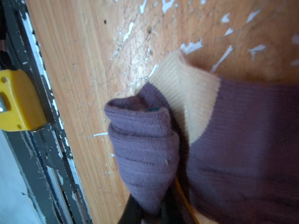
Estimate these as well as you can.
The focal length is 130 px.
Question: How much further along its pointing direction must the tool tip go to reach the level of the yellow block located at x=10, y=101?
A) 9 cm
B) 5 cm
C) 3 cm
Answer: B

Question: What is the lateral distance, with direction, from the gripper tips to the yellow block located at x=10, y=101?
A) left 13 cm
B) right 13 cm
Answer: A

Question: in gripper frame, up/down to the yellow block located at x=10, y=101?
A) down 4 cm
B) up 4 cm
Answer: B

